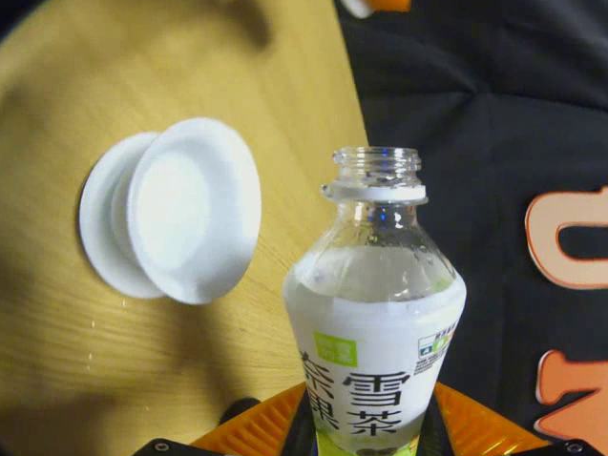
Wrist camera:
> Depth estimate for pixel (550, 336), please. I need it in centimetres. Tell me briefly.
Pixel (550, 336) appears at a camera distance of 38.1 centimetres.
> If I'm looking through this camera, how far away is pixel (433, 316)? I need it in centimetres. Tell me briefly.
The z-distance from the camera to pixel (433, 316) is 6.9 centimetres.
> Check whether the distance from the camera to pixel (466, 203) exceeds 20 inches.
Yes
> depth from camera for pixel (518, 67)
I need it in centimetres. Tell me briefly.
The estimated depth of pixel (518, 67) from the camera is 57.6 centimetres.
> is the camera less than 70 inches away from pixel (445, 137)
Yes
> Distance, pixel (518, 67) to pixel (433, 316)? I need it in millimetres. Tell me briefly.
The distance from pixel (518, 67) to pixel (433, 316) is 913 millimetres.
